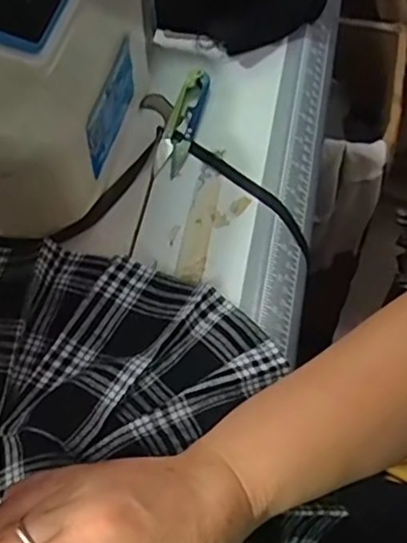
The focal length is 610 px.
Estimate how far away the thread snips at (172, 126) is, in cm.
46.0
